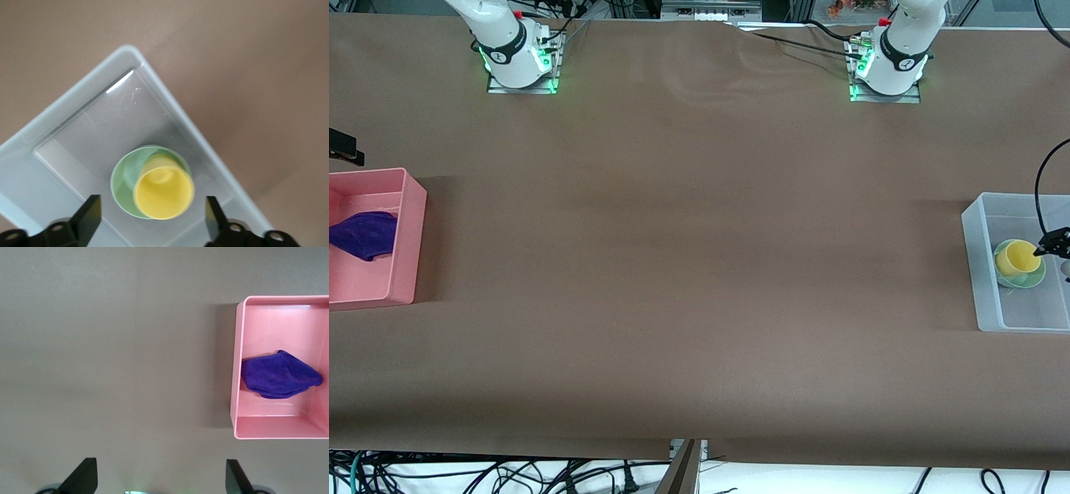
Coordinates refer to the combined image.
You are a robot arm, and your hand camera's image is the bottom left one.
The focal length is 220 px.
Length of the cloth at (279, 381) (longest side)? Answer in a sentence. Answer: In the real world, the longest dimension of the cloth at (279, 381) is about 0.173 m.
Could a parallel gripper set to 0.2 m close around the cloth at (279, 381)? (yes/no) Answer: yes
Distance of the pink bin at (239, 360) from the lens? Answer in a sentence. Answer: The distance from the camera to the pink bin at (239, 360) is 0.479 m.
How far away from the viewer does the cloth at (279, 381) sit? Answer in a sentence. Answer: Along the camera's viewing axis, the cloth at (279, 381) is 0.542 m out.
